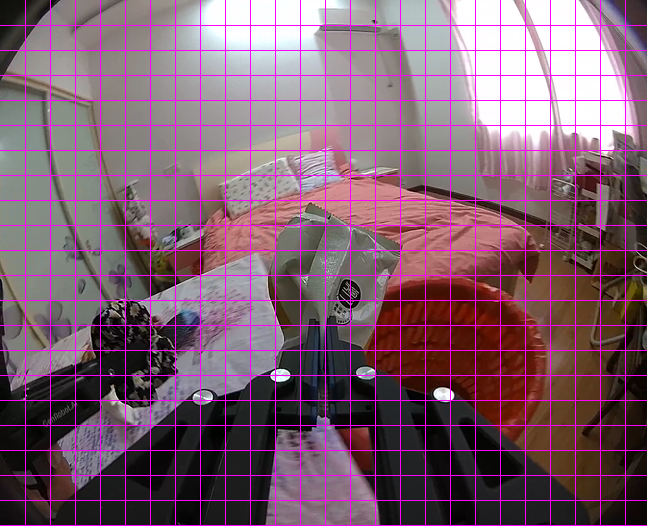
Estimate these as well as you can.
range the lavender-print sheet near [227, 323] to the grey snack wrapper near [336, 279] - 29 cm.
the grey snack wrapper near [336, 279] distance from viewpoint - 13 cm.
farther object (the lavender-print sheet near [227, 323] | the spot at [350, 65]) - The spot at [350, 65].
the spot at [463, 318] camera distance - 34 cm.
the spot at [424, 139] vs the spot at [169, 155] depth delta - 77 cm.
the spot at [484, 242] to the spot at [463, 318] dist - 66 cm.
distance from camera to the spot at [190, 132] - 183 cm.
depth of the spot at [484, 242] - 83 cm.
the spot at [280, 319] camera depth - 14 cm.
